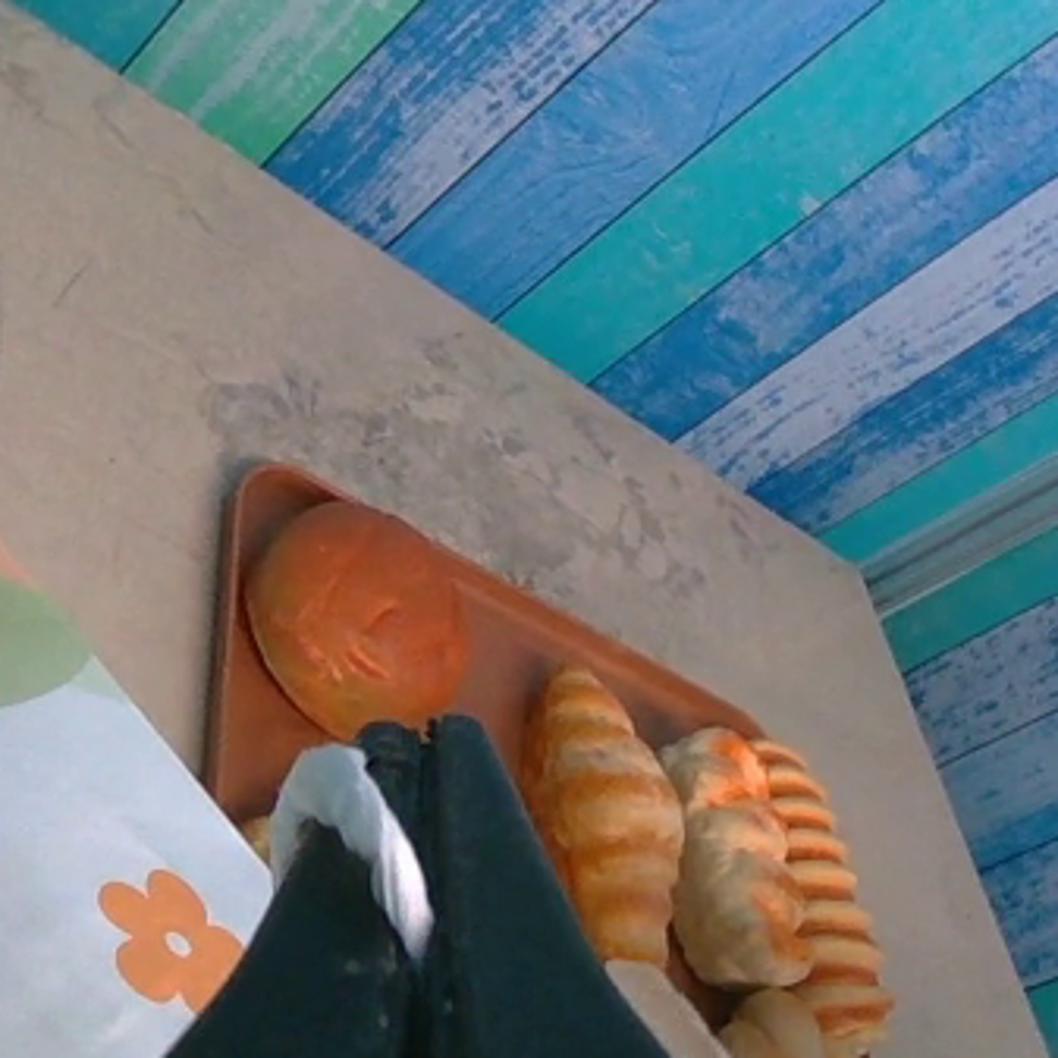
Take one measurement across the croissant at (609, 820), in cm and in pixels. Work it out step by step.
Real size ≈ 11.1 cm
Endpoints: (547, 688), (668, 943)
Apparent size = sqrt((668 - 547)^2 + (943 - 688)^2) = 282 px
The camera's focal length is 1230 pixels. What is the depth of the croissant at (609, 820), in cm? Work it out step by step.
Depth = focal length * real size / apparent size = 1230 * 11.1 / 282 = 48.4 cm
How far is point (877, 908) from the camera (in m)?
0.69
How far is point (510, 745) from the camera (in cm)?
52.5
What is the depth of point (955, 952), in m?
0.72
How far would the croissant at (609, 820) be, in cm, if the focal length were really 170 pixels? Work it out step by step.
Depth = focal length * real size / apparent size = 170 * 11.1 / 282 = 6.7 cm
